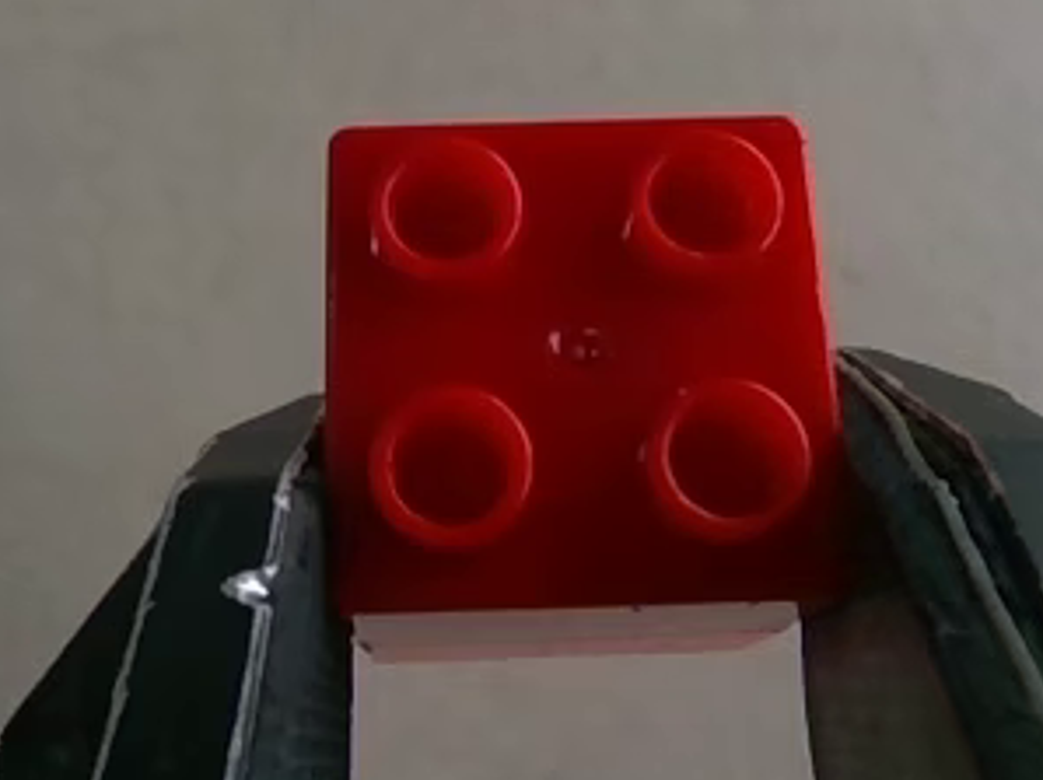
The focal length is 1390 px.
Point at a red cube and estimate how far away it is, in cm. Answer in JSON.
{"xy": [575, 334], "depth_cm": 8.5}
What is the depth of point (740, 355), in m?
0.08
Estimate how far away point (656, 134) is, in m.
0.09
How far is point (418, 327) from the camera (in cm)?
8.6
